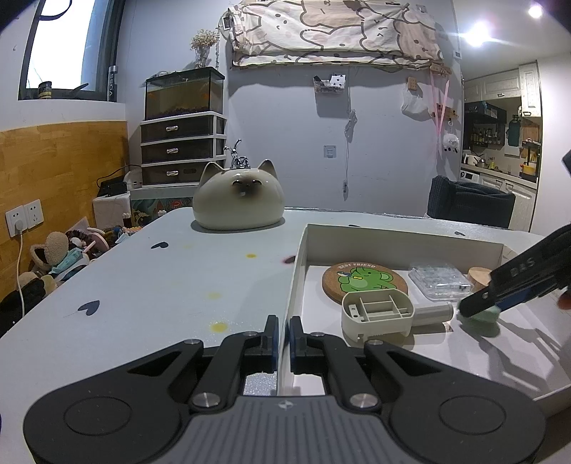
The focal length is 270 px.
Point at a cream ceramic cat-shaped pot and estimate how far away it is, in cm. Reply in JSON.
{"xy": [238, 202], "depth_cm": 45.2}
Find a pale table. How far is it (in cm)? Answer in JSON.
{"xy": [161, 278], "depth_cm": 30.6}
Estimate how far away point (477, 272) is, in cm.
29.2
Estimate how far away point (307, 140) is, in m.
1.105
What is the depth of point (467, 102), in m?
2.169
